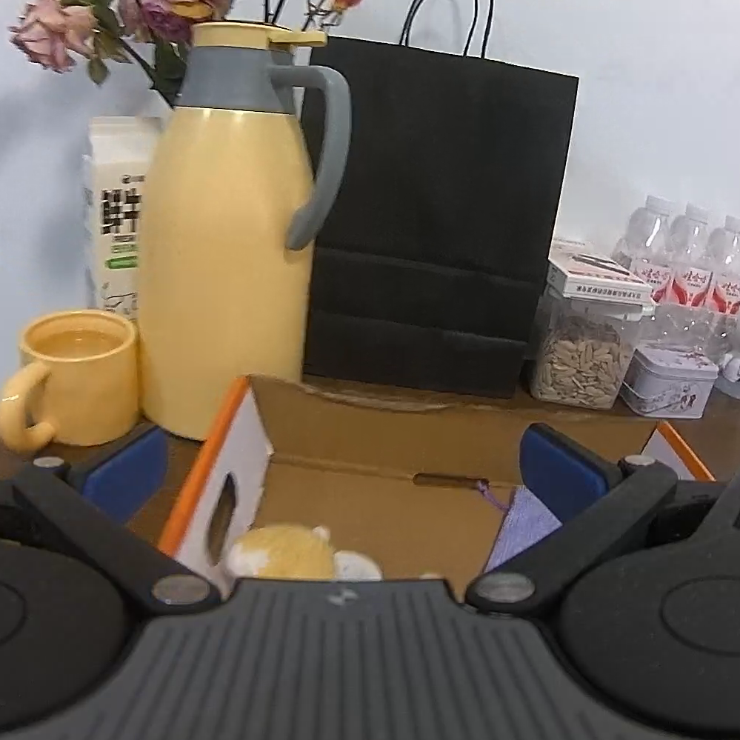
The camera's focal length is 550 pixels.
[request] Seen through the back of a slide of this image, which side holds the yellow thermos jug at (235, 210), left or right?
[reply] right
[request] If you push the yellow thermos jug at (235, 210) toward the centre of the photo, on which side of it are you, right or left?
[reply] left
